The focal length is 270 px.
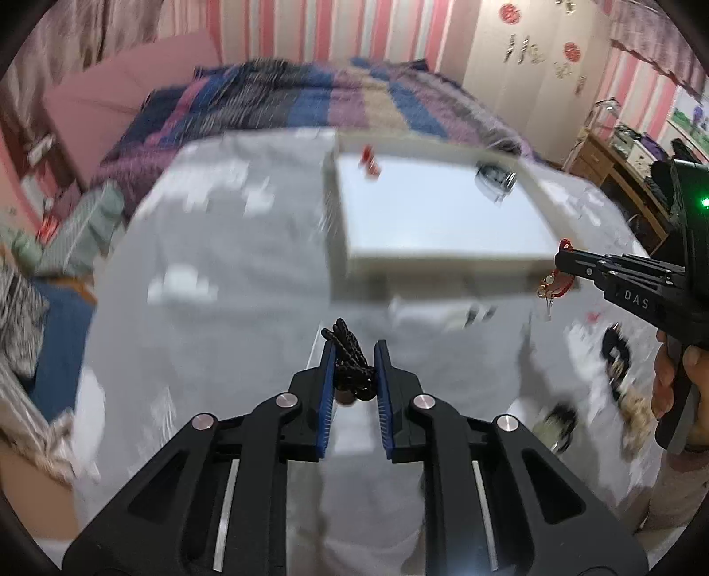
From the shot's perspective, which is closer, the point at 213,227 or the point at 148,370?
the point at 148,370

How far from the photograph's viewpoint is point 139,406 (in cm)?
14.9

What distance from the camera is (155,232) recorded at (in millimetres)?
248

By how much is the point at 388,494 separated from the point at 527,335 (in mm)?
190

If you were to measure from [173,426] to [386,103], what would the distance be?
1387 millimetres

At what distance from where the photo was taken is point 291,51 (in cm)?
184.7

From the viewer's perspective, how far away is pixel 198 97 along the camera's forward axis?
3.271 ft

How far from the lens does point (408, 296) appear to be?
0.777 feet

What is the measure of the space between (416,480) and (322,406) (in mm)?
136

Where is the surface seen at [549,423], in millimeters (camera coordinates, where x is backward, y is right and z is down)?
(-169, 171, 122)

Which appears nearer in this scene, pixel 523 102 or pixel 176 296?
pixel 176 296

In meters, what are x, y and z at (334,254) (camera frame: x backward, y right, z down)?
(-0.254, -0.018, -0.027)

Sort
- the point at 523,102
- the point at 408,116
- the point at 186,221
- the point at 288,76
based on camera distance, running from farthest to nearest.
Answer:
1. the point at 523,102
2. the point at 288,76
3. the point at 408,116
4. the point at 186,221

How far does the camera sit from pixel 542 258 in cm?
24.1

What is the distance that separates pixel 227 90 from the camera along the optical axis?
109.9cm

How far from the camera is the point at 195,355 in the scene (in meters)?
0.18

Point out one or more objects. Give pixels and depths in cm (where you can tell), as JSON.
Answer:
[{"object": "grey cloth", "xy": [221, 332], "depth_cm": 19.7}, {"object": "red bracelet", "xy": [554, 284]}, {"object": "black braided cord", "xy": [350, 368]}]

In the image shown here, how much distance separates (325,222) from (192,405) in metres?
0.21
